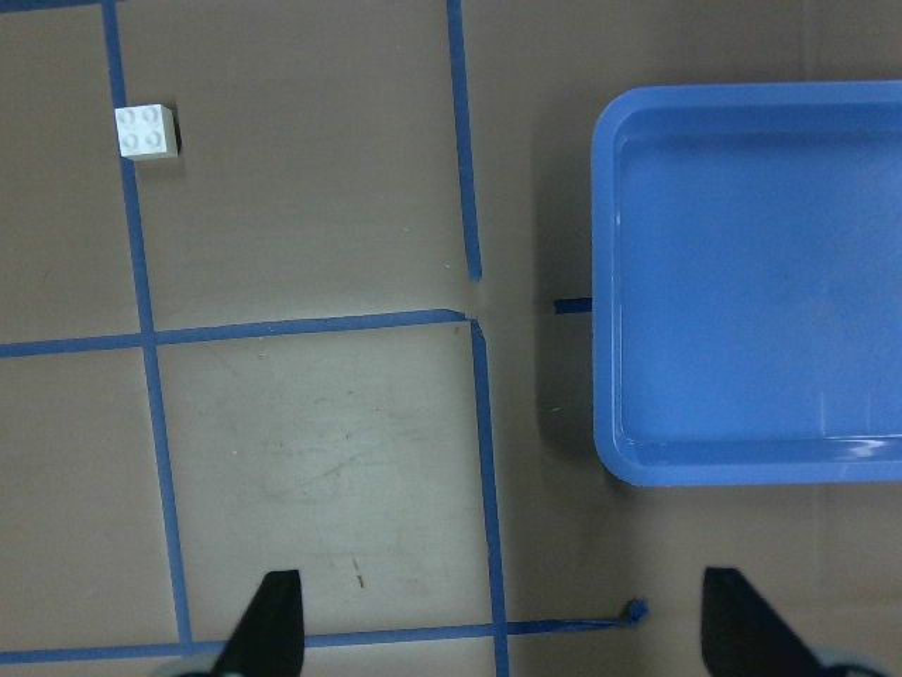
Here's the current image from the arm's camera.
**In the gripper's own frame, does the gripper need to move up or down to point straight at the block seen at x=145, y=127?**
up

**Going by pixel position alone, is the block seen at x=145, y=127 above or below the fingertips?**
above

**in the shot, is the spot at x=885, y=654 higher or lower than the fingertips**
lower

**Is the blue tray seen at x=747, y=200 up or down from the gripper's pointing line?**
up

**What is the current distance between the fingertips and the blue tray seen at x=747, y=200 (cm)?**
39.0

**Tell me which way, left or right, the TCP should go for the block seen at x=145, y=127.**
left

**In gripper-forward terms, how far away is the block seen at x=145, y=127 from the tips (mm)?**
303

